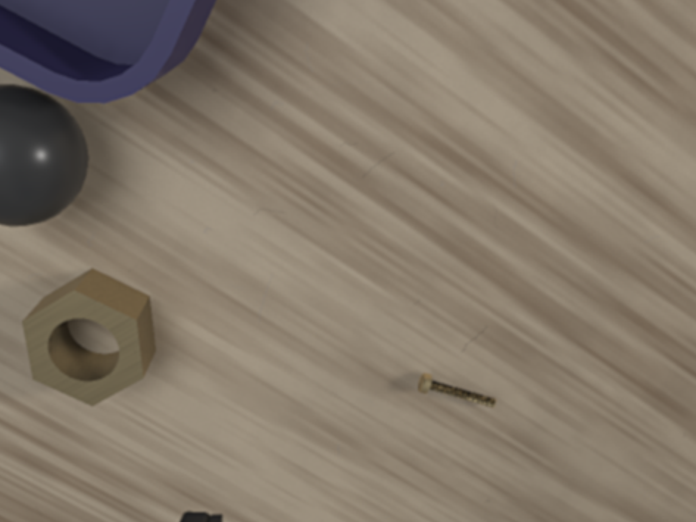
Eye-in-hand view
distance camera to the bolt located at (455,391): 274 millimetres
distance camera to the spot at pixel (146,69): 193 millimetres
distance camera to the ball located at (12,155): 202 millimetres
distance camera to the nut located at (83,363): 261 millimetres
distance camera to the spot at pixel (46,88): 194 millimetres
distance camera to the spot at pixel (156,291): 262 millimetres
